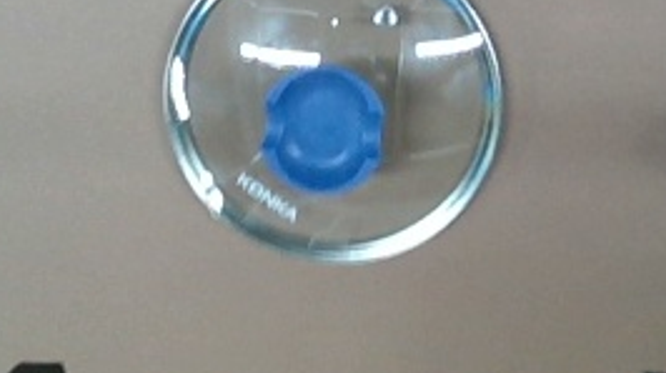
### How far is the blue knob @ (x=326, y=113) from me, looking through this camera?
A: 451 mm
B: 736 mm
A

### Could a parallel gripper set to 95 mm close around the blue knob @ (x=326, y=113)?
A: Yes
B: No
A

